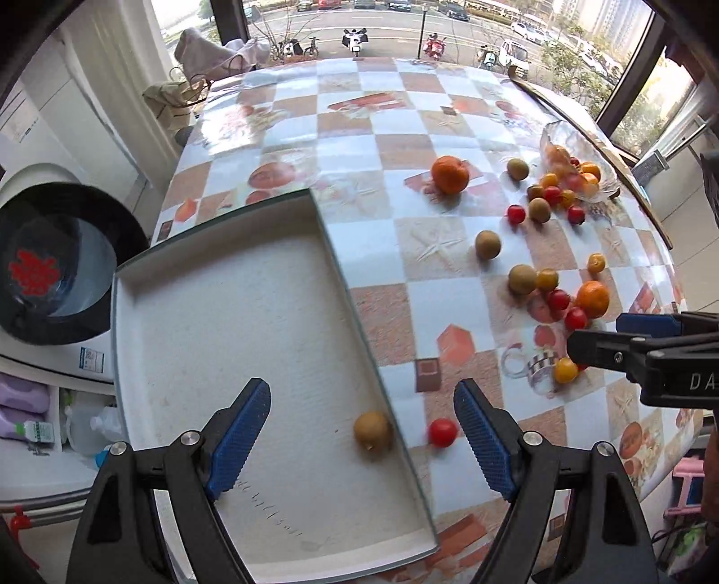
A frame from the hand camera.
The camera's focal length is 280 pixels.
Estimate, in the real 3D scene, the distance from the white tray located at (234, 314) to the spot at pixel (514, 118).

around 18.2 in

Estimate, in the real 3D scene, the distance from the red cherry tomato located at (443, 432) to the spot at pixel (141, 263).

around 11.5 in

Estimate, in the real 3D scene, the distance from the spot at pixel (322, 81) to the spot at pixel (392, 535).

around 21.8 in

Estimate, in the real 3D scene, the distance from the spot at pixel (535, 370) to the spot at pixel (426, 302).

around 4.5 in

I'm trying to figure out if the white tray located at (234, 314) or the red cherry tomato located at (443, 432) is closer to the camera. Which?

the red cherry tomato

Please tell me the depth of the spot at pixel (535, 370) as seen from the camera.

around 7.8 in

